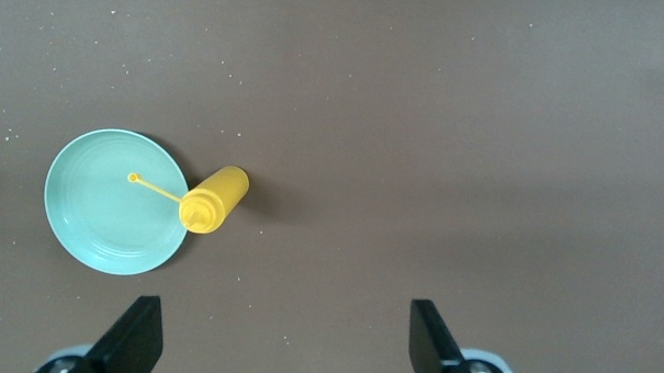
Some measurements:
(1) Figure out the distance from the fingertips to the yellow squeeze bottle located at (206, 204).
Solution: 28.0 centimetres.
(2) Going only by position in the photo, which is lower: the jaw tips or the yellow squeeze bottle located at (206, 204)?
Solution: The jaw tips.
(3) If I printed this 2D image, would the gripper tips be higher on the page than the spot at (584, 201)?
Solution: No.
